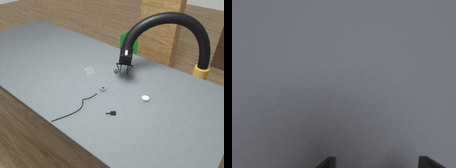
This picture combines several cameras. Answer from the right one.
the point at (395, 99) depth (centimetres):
14.1
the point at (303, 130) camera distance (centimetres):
13.9
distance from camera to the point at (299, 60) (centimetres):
14.7
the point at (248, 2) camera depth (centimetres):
15.4
